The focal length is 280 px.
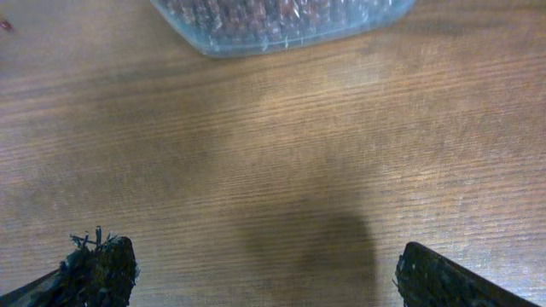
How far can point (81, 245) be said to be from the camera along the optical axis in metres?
0.133

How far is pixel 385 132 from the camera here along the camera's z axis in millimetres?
127

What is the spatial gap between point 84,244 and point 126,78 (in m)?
0.093

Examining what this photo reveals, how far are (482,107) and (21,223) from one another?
0.233m

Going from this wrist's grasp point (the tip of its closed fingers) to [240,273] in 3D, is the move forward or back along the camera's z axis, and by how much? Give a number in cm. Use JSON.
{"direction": "forward", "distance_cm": 2.3}

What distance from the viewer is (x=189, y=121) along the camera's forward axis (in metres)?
0.146

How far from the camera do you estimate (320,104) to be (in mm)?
137

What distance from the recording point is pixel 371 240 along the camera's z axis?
0.114m

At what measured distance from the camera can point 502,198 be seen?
0.111 m

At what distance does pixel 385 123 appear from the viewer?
0.422 ft

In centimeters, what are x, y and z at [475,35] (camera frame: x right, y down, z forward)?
(10.1, -5.8, 13.5)

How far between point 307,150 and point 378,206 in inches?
1.55

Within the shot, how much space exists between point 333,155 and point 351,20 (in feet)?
0.240

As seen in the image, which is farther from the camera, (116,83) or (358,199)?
(116,83)

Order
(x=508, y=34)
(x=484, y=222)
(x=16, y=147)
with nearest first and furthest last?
(x=484, y=222) → (x=508, y=34) → (x=16, y=147)

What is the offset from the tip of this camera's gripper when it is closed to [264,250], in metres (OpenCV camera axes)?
(-0.003, 0.007, 0.025)

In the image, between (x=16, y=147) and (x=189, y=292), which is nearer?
(x=189, y=292)

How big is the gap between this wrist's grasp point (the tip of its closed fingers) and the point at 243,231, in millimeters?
31

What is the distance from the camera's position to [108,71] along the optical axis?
166 mm

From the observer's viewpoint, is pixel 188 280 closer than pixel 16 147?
Yes

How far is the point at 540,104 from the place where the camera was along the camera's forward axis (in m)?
0.120

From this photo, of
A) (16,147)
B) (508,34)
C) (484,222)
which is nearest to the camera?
(484,222)

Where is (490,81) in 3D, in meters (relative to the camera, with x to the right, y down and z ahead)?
(0.102, -0.033, 0.127)

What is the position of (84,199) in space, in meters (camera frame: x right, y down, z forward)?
(-0.095, 0.024, 0.141)

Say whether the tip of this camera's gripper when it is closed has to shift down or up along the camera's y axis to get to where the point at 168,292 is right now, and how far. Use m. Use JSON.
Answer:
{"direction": "down", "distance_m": 0.026}

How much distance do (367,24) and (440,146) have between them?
0.073 m

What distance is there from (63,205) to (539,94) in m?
0.233
